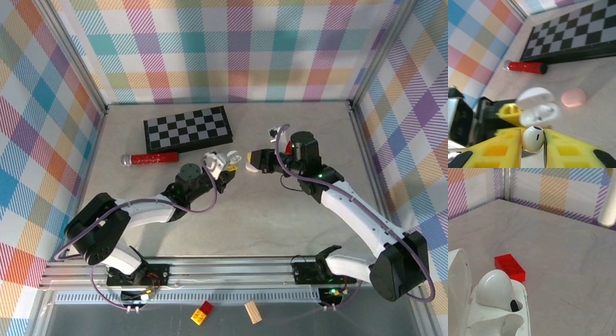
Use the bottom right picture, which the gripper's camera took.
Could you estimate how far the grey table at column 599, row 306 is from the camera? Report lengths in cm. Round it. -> 37 centimeters or so.
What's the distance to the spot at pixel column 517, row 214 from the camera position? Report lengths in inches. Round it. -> It's about 26 inches away.
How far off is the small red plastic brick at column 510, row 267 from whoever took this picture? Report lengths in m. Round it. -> Somewhere near 0.41 meters.
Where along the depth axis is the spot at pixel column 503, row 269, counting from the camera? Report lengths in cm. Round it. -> About 40 centimeters.
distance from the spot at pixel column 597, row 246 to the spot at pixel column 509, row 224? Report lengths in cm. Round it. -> Just about 22 centimeters.
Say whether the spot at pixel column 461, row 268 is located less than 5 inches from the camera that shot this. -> Yes.
